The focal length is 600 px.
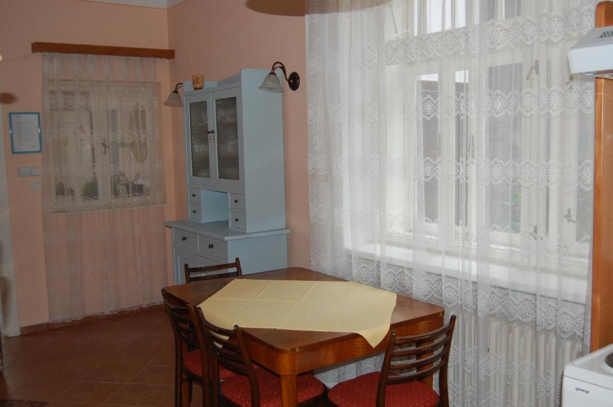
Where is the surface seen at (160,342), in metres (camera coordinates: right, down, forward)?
(-1.11, 1.06, 4.55)

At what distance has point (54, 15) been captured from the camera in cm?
484

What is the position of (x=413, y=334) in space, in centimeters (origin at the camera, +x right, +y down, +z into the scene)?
(45, 55, 251)

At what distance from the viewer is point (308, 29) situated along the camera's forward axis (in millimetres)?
3527

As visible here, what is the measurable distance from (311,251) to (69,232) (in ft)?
7.71

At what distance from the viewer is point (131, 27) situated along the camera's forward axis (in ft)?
17.2

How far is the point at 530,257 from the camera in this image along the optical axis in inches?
97.4

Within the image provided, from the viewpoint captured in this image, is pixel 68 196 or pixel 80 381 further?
pixel 68 196

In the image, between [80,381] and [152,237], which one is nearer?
[80,381]

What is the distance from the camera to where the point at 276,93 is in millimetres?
3953

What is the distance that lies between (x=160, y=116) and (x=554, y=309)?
12.7 feet

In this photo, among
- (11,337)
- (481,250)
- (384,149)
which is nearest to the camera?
(481,250)

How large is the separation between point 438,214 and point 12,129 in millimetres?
3511

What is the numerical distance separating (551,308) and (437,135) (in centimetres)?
93

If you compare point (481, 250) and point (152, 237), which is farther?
point (152, 237)

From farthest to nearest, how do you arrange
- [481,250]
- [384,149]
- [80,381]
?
[80,381], [384,149], [481,250]

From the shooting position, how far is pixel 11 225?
4.75 meters

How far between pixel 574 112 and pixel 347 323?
3.93ft

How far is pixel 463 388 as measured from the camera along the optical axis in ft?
9.35

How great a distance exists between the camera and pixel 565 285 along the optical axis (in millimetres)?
2365

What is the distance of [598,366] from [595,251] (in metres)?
0.40

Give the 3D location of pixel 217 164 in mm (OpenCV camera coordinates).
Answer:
(-626, -278, 4219)

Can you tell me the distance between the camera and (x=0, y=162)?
464 cm
